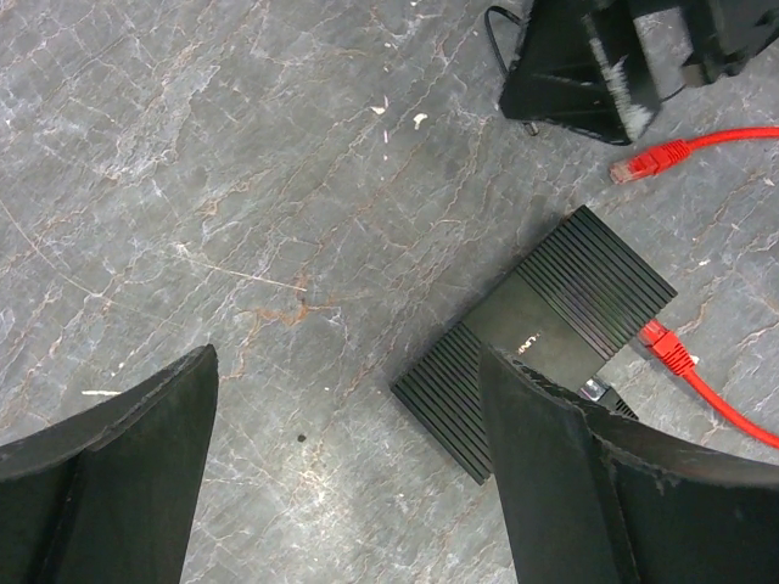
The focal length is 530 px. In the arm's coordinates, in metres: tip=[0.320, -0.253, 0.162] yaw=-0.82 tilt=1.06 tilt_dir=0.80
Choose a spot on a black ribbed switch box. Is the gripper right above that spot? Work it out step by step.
Black ribbed switch box: pixel (543, 335)
Spot straight below the gripper: (376, 373)
Offset right in the picture ~ 0.086 m
Offset up in the picture ~ 0.017 m
Picture right, in the arm's axes = (cos(yaw), sin(yaw)) = (cos(-0.82), sin(-0.82)) = (0.682, -0.731)
Picture up, in the arm's axes = (-sin(yaw), cos(yaw)) = (0.731, 0.682)
Move = offset right * picture right + offset up * picture up = 0.086 * (0.682, -0.731) + 0.017 * (0.731, 0.682) = (0.071, -0.051) m
New position = tip + move = (0.320, -0.253) + (0.071, -0.051) = (0.391, -0.304) m
Distance to move = sqrt(0.071**2 + (-0.051)**2) = 0.087 m
Lined up (within 0.02 m)? 0.087 >= 0.02, so no
